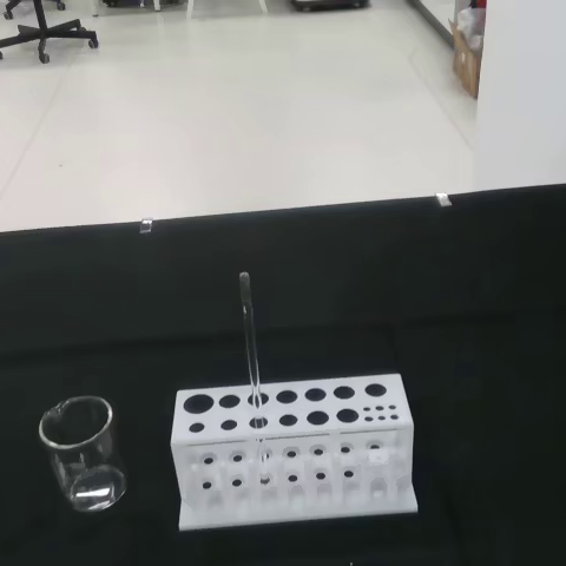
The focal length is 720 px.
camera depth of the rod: 0.663 meters
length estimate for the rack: 0.228 meters
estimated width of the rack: 0.132 meters
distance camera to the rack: 0.698 meters
